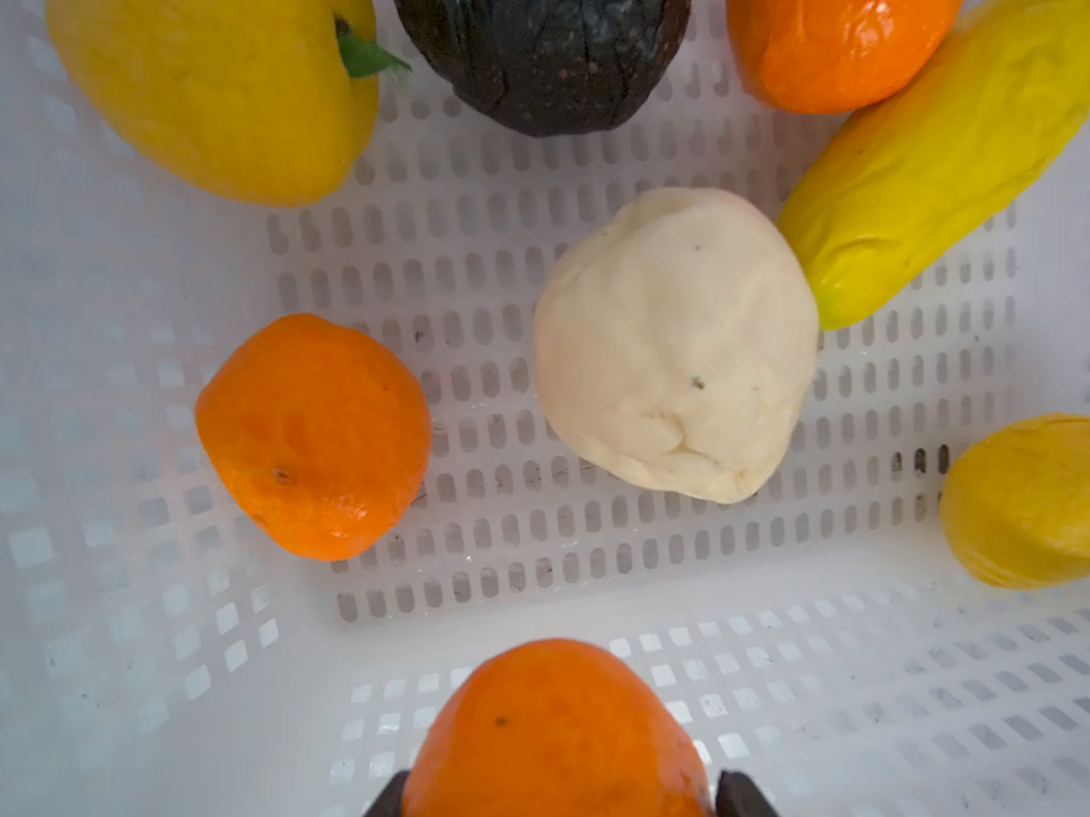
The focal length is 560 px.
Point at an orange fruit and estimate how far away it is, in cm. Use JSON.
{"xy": [314, 422], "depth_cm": 13.7}
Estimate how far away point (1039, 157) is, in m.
0.15
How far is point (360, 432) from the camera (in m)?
0.14
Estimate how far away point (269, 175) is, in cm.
13.1
